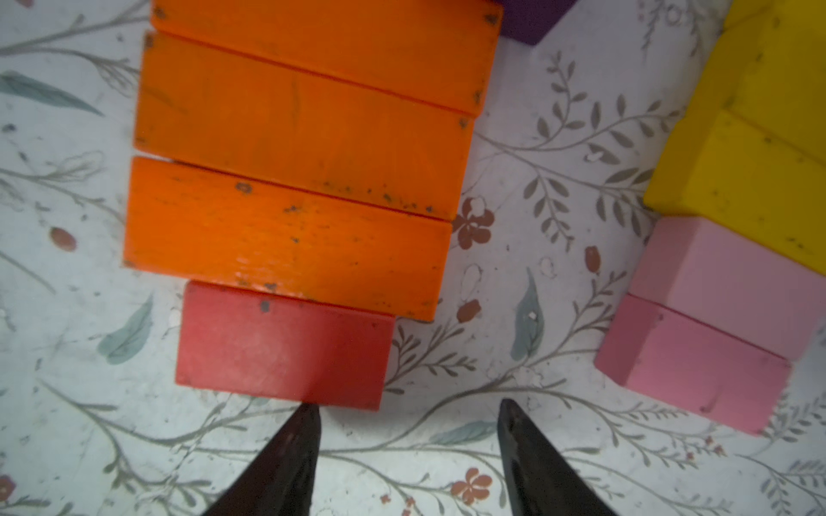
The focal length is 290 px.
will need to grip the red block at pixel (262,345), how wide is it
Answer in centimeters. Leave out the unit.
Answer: 2.9
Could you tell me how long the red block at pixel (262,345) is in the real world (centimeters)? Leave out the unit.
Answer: 6.0
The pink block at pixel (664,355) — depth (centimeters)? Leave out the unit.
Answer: 9.7
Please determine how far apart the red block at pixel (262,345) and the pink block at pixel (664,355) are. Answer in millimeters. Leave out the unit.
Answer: 130
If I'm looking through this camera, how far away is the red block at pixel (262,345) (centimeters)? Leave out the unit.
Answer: 8.6
